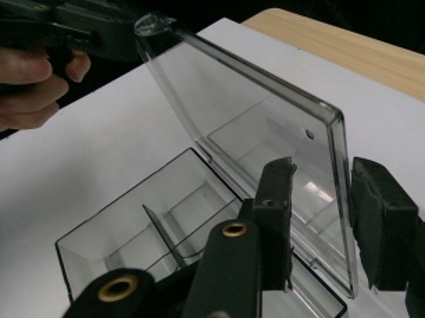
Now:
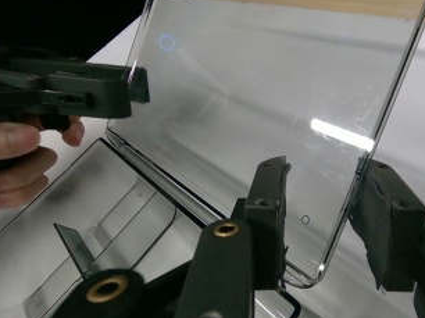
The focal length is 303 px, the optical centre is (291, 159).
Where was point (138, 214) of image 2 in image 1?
[204, 210]
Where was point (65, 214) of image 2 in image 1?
[137, 196]
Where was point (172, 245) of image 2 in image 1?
hidden
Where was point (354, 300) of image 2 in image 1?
[368, 304]
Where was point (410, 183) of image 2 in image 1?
hidden
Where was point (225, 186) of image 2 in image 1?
hidden
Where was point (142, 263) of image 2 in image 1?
hidden
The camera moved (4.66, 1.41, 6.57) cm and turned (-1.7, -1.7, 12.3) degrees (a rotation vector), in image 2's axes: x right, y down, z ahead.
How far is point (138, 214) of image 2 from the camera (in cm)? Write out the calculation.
Same point in image 1: (204, 210)
Lens distortion: small
With the camera's turn undone = (204, 210) rotated by (1.7, 1.7, -12.3) degrees = (226, 217)
Disparity in x = 226 - 138 = 88 px
Pixels from centre = 226 - 291 = -65 px
Depth = (focal length · move right - pixels from centre · move ahead) / disparity = (303 · 4.66 - (-65) · 6.57) / 88 = (1411.98 - (-427.05)) / 88 = 1839.03 / 88 = 20.9 cm
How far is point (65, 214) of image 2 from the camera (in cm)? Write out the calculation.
Same point in image 1: (137, 196)
Lens distortion: small
With the camera's turn undone = (137, 196) rotated by (1.7, 1.7, -12.3) degrees = (159, 217)
Disparity in x = 159 - 65 = 94 px
Pixels from centre = 159 - 291 = -132 px
Depth = (focal length · move right - pixels from centre · move ahead) / disparity = (303 · 4.66 - (-132) · 6.57) / 94 = (1411.98 - (-867.24)) / 94 = 2279.22 / 94 = 24.2 cm
